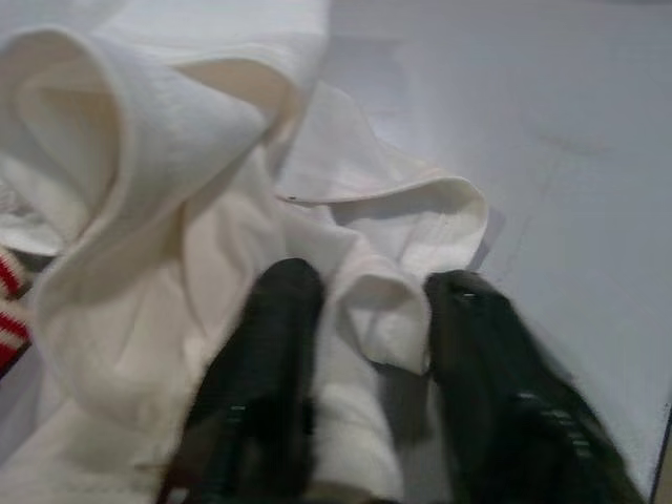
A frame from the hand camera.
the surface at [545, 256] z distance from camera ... 4.3 inches
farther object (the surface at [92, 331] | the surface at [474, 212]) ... the surface at [474, 212]
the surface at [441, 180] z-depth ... 4.5 inches
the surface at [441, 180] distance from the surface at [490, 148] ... 1.2 inches
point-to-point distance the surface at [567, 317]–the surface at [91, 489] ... 4.0 inches
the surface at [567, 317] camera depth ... 3.9 inches
